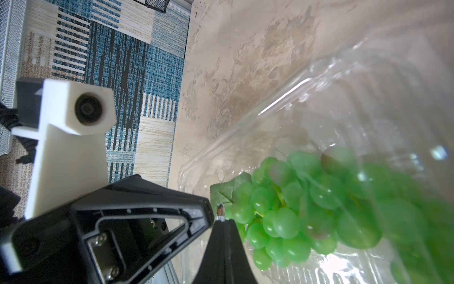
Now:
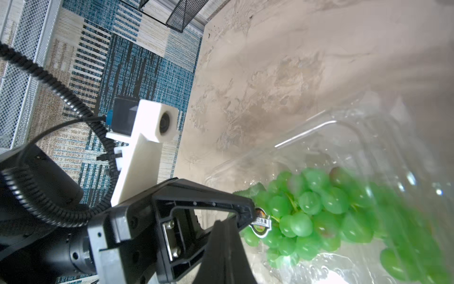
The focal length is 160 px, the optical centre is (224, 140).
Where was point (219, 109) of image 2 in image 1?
[208, 93]
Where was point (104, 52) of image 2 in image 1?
[85, 42]
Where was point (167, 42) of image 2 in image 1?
[152, 27]
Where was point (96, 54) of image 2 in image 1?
[76, 45]
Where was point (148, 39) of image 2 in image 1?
[132, 25]
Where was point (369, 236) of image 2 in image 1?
[374, 239]
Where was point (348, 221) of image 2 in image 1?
[344, 218]
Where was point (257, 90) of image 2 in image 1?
[244, 66]
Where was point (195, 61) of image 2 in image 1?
[185, 46]
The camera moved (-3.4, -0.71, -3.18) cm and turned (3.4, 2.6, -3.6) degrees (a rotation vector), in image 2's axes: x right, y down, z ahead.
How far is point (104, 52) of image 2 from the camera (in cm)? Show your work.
Match in image 1: (85, 42)
Lens distortion: small, but non-square pixels can throw off triangulation
Estimated depth ≈ 44.9 cm
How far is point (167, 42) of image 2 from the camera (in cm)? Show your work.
Match in image 1: (152, 27)
Lens distortion: small, but non-square pixels can throw off triangulation
Estimated depth ≈ 54.0 cm
